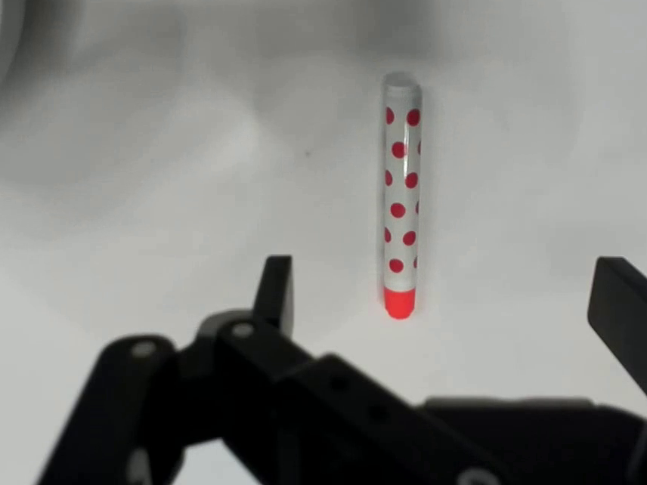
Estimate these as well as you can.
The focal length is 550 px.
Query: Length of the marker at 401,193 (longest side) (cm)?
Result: close to 13.4 cm
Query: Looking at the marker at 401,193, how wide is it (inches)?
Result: roughly 0.7 in
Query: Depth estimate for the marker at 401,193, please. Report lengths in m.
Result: Estimated at 0.281 m.
